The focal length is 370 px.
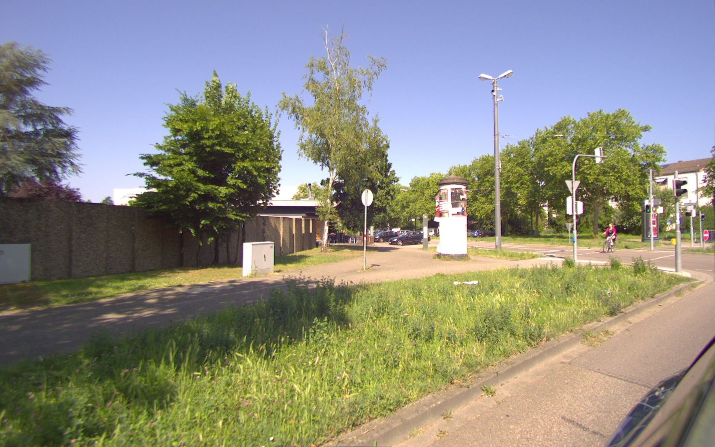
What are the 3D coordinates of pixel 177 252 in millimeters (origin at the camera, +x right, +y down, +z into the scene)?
(-7252, 1322, 15298)

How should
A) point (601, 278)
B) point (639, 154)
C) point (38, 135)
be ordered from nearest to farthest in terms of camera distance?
point (601, 278) < point (38, 135) < point (639, 154)

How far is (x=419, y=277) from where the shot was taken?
10555 millimetres

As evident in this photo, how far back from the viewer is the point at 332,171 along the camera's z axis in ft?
77.5

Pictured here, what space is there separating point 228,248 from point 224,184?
509 centimetres

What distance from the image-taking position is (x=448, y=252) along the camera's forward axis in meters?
19.2

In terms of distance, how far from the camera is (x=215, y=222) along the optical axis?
13.1 m

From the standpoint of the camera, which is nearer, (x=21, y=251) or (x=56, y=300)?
(x=56, y=300)

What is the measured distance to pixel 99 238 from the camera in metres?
12.5

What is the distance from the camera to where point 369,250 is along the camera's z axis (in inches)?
1027

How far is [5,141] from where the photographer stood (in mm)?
29254

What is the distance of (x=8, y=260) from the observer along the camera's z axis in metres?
10.5

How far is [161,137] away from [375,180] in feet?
49.8

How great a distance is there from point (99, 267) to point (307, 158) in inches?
577

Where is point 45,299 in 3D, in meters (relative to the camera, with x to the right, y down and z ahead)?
(-6.50, 1.63, 7.82)

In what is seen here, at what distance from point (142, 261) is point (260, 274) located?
5.41 m

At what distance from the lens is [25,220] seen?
1079 centimetres

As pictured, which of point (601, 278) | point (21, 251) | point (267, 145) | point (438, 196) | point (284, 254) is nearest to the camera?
point (601, 278)

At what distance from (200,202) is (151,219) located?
115 inches

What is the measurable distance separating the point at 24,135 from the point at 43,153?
1899 mm

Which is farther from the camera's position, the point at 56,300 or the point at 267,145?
the point at 267,145

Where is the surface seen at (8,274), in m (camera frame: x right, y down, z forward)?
(-9.76, 1.51, 10.49)
